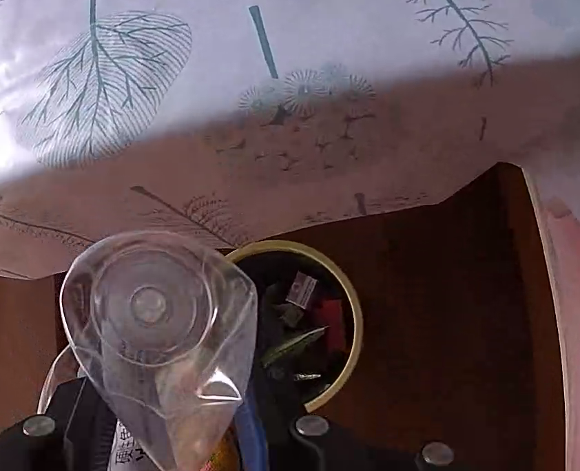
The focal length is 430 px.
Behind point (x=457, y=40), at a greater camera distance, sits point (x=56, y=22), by 1.8 inches.
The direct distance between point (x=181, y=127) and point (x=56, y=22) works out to 4.8 inches.
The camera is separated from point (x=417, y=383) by 27.9 inches.
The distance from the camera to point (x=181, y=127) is 6.3 inches.
